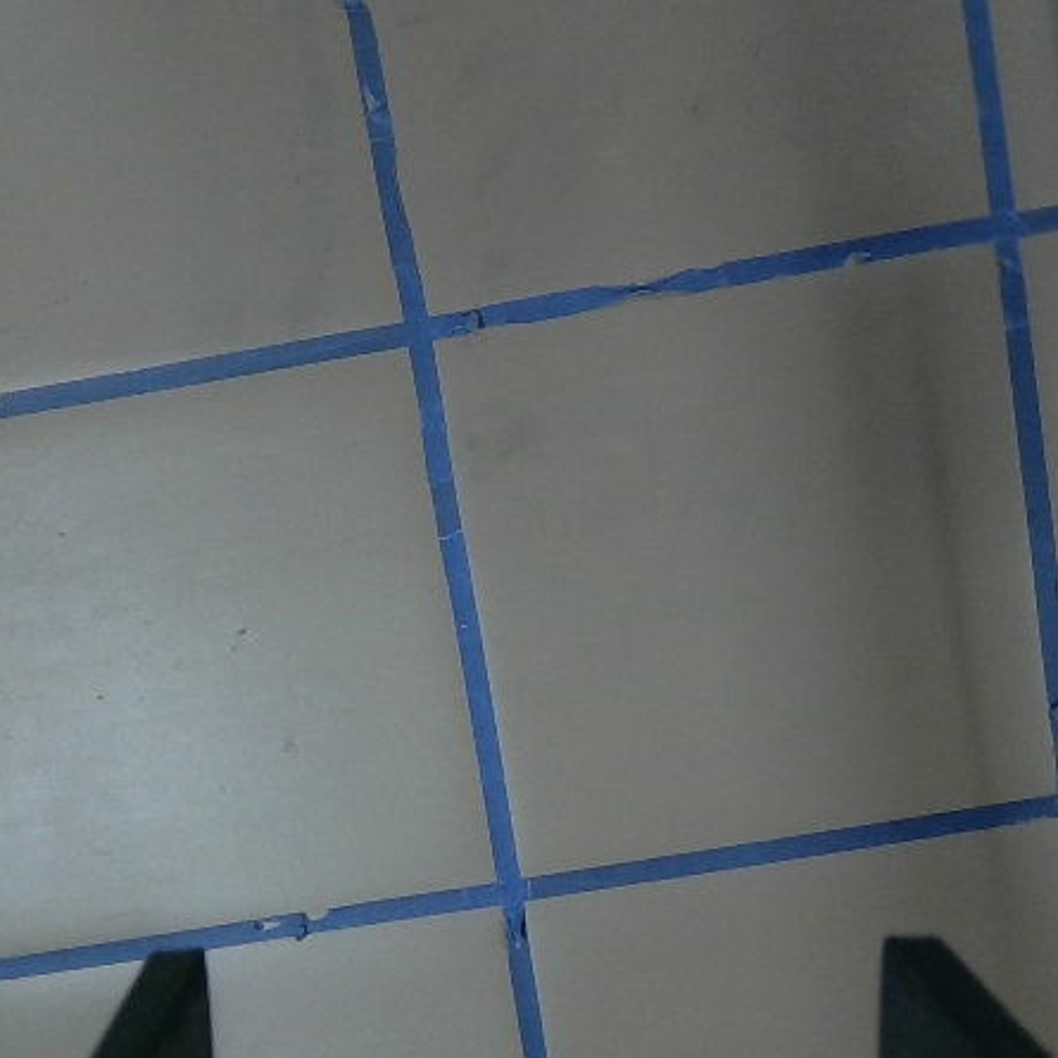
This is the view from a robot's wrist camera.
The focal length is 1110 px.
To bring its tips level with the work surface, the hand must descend 0.31 m.
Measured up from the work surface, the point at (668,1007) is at 0.00 m.
